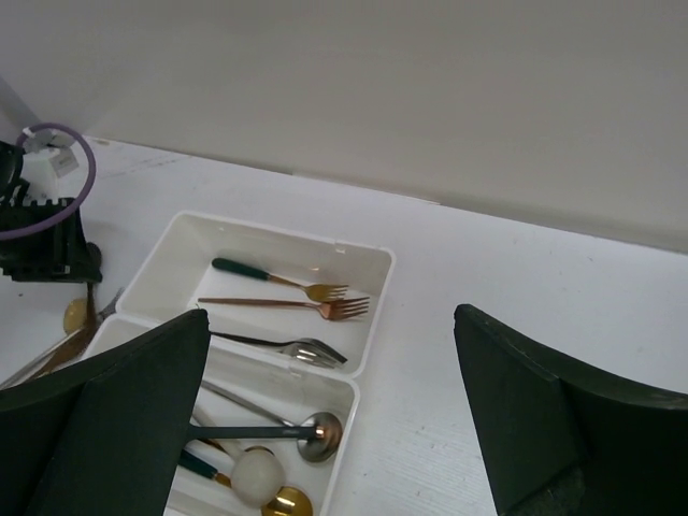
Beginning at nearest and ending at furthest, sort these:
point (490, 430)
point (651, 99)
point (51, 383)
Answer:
point (51, 383) → point (490, 430) → point (651, 99)

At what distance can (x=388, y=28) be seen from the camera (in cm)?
40.8

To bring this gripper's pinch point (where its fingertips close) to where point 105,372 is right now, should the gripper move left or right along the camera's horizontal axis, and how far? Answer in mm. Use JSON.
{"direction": "left", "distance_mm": 46}

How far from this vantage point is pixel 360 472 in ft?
1.331

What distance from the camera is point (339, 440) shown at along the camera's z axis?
1.329ft

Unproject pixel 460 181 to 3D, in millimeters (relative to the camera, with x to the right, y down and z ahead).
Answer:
(146, -102, 542)

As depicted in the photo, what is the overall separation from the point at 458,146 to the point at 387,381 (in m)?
0.280

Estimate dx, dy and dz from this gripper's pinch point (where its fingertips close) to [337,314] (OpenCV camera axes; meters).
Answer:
(-0.005, 0.043, 0.346)

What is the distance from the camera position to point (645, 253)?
500mm

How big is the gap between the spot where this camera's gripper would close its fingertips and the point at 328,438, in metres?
0.302

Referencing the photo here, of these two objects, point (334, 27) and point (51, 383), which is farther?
point (334, 27)

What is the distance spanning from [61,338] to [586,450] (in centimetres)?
61.0

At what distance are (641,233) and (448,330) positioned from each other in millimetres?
268

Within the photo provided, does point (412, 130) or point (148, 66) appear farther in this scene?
point (148, 66)

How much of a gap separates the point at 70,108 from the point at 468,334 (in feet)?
2.681

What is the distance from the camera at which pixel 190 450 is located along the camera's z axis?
16.82 inches

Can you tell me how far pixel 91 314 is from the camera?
1.762 ft

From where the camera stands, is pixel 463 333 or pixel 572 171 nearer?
pixel 463 333

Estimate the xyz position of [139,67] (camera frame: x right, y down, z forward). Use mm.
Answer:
(-281, -263, 571)

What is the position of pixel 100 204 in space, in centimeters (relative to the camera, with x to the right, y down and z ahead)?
(-38.2, -8.8, 65.6)

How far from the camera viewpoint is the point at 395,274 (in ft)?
1.722

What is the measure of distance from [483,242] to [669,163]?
8.02 inches

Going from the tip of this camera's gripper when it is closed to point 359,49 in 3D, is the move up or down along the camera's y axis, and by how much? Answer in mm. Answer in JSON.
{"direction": "up", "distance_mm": 238}

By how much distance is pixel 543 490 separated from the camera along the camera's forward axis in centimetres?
8.3

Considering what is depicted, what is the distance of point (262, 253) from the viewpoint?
0.510m

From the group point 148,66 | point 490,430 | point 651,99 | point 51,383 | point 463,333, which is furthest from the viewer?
point 148,66

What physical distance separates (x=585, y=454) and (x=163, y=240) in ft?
1.576
